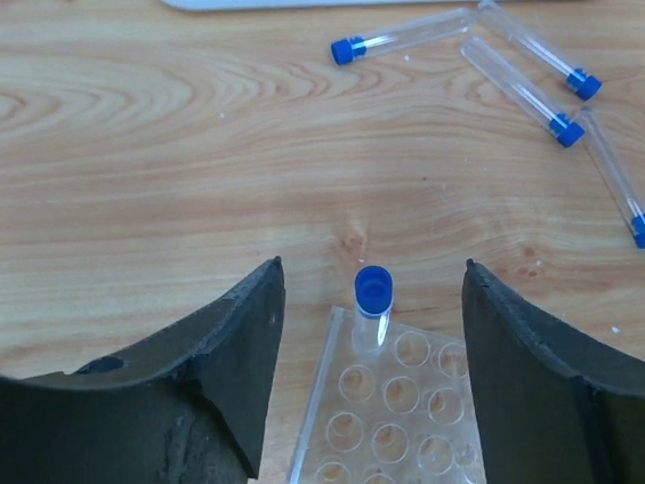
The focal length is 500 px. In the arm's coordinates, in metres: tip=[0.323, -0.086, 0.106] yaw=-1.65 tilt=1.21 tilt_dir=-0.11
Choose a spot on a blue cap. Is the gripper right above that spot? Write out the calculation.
Blue cap: pixel (372, 279)
Where the gripper would land: (372, 280)
Gap right in the picture ≈ 0.001 m
Gap up in the picture ≈ 0.000 m
Picture right, in the arm's axes = (cos(yaw), sin(yaw)) = (cos(-1.65), sin(-1.65)) = (-0.079, -0.997)
Picture up, in the arm's axes = (-sin(yaw), cos(yaw)) = (0.997, -0.079)
Move = gap right × picture right + gap up × picture up = 0.001 × (-0.079, -0.997) + 0.000 × (0.997, -0.079) = (0.000, -0.001) m
Target = tip + move = (0.323, -0.086) + (0.000, -0.001) = (0.323, -0.087) m
Distance to move = √(0.000² + (-0.001)²) = 0.001 m
Lined up (within 0.02 m)? 0.001 < 0.02, so yes
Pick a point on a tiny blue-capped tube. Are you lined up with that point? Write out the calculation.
Tiny blue-capped tube: pixel (497, 18)
Where the gripper would land: (372, 280)
Gap right in the picture ≈ 0.079 m
Gap up in the picture ≈ 0.172 m
Picture right, in the arm's axes = (cos(yaw), sin(yaw)) = (cos(-1.65), sin(-1.65)) = (-0.079, -0.997)
Picture up, in the arm's axes = (-sin(yaw), cos(yaw)) = (0.997, -0.079)
Move = gap right × picture right + gap up × picture up = 0.079 × (-0.079, -0.997) + 0.172 × (0.997, -0.079) = (0.165, -0.092) m
Target = tip + move = (0.323, -0.086) + (0.165, -0.092) = (0.488, -0.178) m
Distance to move = √(0.165² + (-0.092)²) = 0.189 m
Lined up (within 0.02 m)? 0.189 ≥ 0.02, so no
